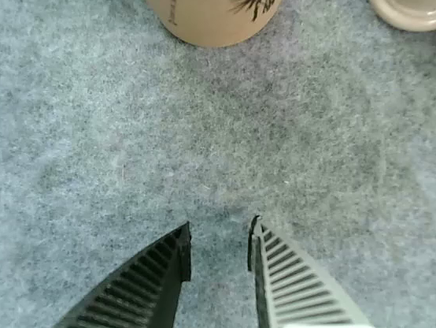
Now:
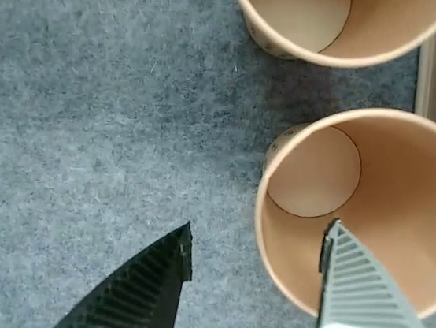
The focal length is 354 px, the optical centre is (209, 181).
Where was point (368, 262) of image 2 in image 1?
on the gripper
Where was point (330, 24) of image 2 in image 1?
out of view
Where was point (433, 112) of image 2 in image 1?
out of view
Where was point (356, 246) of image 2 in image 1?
on the gripper
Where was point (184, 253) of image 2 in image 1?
on the gripper
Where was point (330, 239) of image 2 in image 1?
on the gripper
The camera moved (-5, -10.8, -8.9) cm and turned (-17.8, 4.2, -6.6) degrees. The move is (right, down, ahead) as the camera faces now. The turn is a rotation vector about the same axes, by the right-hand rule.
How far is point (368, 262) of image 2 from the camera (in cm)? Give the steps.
In image 1: it moves with the camera, so can't triangulate
Depth by eye ~ 10.3 cm
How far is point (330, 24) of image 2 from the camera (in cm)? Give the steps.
In image 1: out of view, so can't triangulate
Depth by eye ~ 17.8 cm
